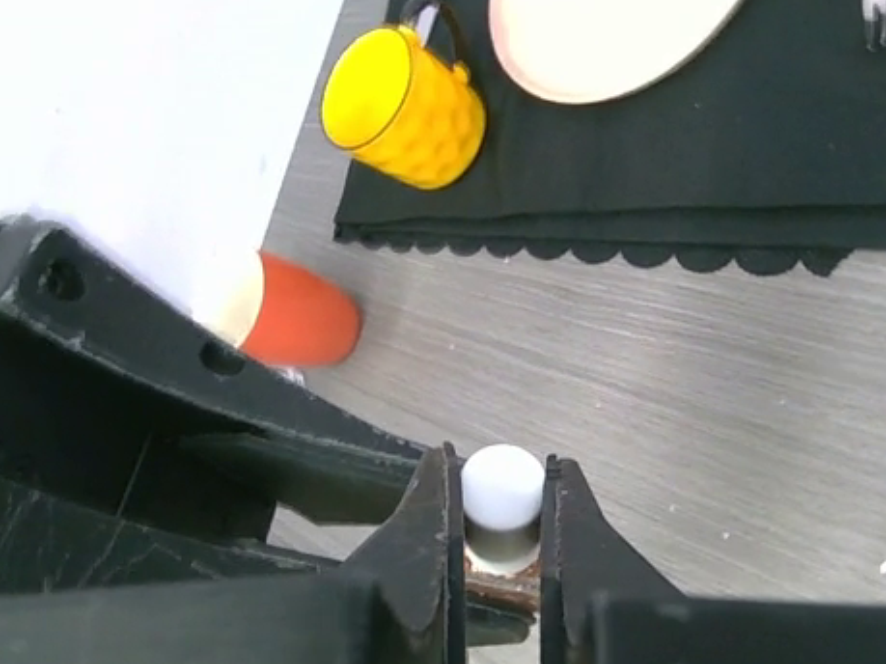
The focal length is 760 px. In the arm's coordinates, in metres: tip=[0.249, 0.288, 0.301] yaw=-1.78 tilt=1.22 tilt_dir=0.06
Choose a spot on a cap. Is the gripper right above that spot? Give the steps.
Cap: at (500, 483)
Where the gripper would land: (851, 540)
Offset right in the picture ≈ 0.011 m, after correcting for the viewing angle (in raw pixels, the point is left of the landing spot)
Offset up in the picture ≈ -0.005 m, after correcting for the viewing angle (in raw pixels, the point is above the landing spot)
Picture right, in the arm's axes = (cos(yaw), sin(yaw)) = (cos(-1.78), sin(-1.78)) = (-0.208, -0.978)
Picture up, in the arm's axes = (-sin(yaw), cos(yaw)) = (0.978, -0.208)
Move = offset right * picture right + offset up * picture up = 0.011 * (-0.208, -0.978) + (-0.005) * (0.978, -0.208) = (-0.007, -0.010) m
New position = tip + move = (0.249, 0.288) + (-0.007, -0.010) = (0.242, 0.278) m
Length of the move = sqrt((-0.007)^2 + (-0.010)^2) = 0.012 m
Lined up (within 0.02 m)? 0.012 < 0.02, so yes
